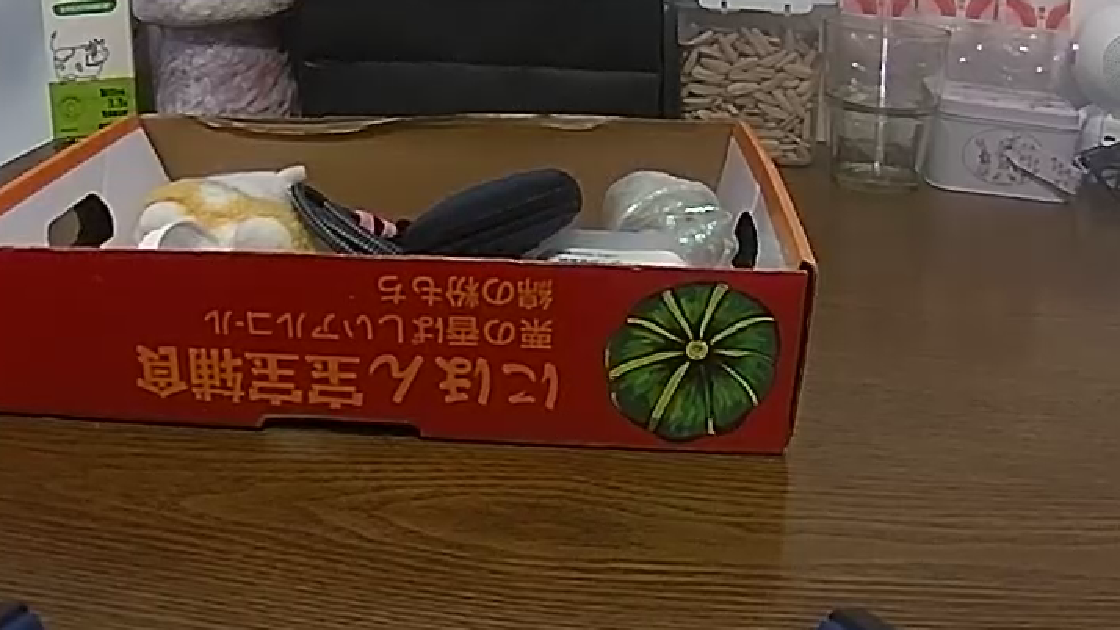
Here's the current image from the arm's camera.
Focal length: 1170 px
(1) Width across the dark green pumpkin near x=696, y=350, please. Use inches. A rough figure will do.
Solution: I'd estimate 2in.
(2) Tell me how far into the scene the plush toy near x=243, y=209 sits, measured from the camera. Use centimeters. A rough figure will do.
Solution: Somewhere near 52cm.
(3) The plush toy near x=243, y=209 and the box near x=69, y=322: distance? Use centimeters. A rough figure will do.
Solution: My estimate is 12cm.
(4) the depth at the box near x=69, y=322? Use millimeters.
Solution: Maybe 420mm.
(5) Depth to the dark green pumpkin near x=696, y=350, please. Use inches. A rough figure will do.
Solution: I'd estimate 15in.
